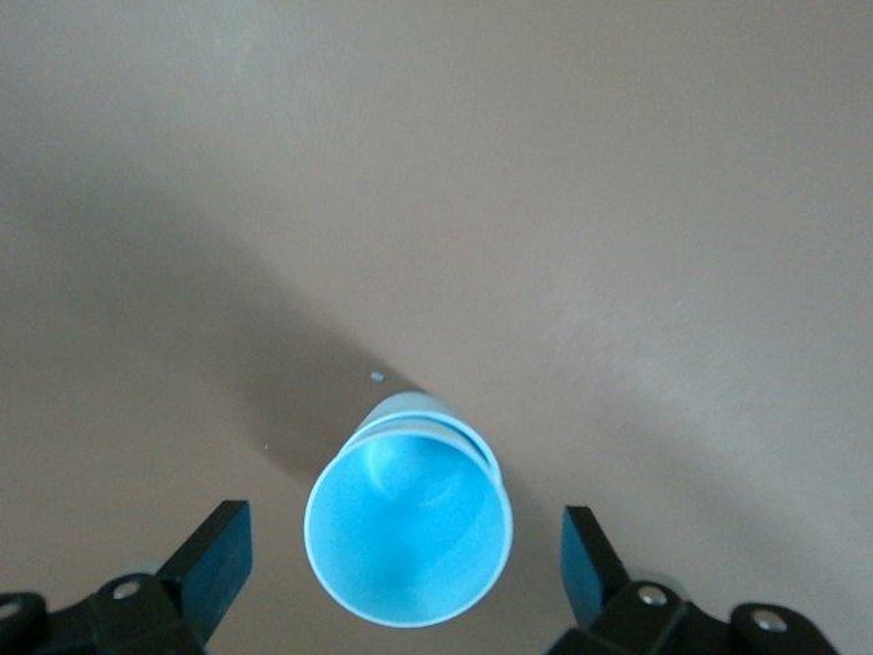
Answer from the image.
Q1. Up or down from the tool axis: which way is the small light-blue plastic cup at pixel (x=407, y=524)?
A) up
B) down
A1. B

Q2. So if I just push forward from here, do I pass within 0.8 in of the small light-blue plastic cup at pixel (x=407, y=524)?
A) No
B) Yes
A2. A

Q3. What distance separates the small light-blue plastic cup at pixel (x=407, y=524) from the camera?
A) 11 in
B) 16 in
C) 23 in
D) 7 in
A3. A

